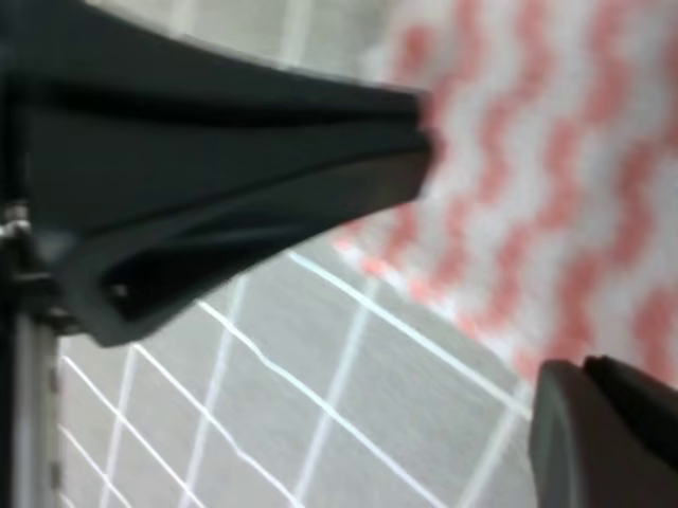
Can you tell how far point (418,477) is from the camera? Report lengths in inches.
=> Depth: 7.1 inches.
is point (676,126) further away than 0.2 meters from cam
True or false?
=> false
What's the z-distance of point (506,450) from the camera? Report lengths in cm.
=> The camera is 16.1 centimeters from point (506,450).
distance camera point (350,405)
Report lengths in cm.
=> About 19.3 centimeters from the camera.
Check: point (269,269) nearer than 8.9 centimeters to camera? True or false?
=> false
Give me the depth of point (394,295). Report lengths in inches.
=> 6.9 inches from the camera.
